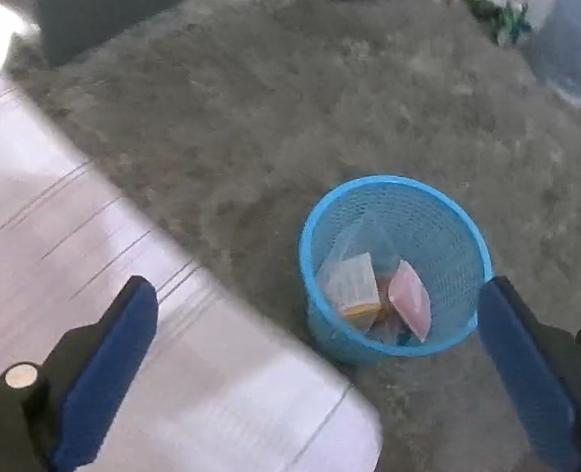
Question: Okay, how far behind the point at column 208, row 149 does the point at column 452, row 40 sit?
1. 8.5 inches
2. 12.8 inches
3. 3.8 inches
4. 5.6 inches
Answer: 2. 12.8 inches

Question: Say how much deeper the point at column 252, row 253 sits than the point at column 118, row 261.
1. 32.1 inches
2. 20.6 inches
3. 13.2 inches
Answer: 2. 20.6 inches

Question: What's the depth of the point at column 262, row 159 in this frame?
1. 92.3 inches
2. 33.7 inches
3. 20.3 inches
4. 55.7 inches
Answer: 2. 33.7 inches

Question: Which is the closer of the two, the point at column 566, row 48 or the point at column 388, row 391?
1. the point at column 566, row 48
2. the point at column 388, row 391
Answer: 2. the point at column 388, row 391

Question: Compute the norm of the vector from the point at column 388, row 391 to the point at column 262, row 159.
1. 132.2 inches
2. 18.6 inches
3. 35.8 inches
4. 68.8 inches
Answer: 2. 18.6 inches

